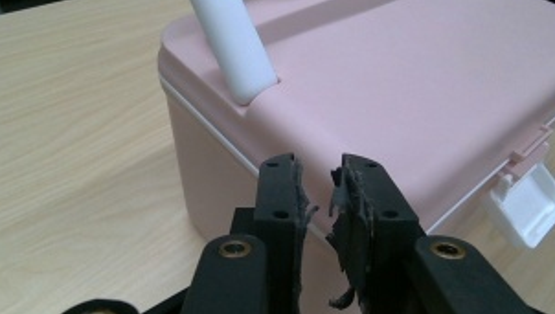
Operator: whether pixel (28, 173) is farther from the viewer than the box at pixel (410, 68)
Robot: Yes.
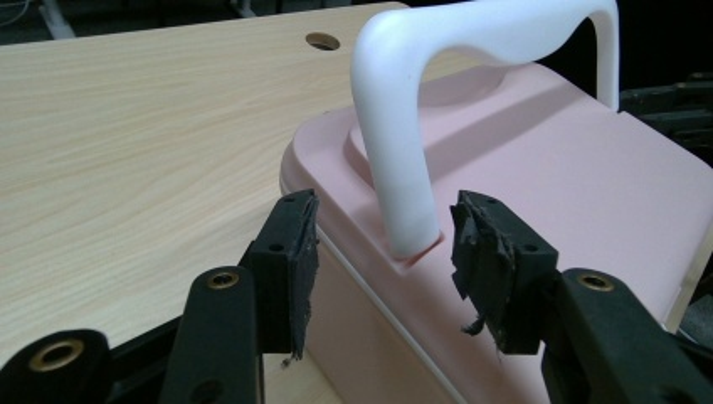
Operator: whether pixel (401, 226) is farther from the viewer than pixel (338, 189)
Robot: No.
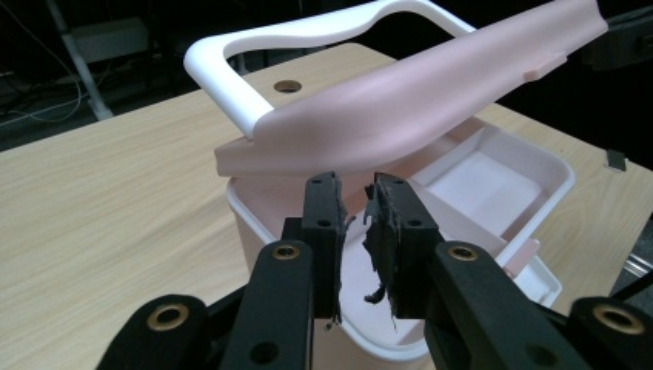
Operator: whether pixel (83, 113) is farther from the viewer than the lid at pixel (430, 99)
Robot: Yes.
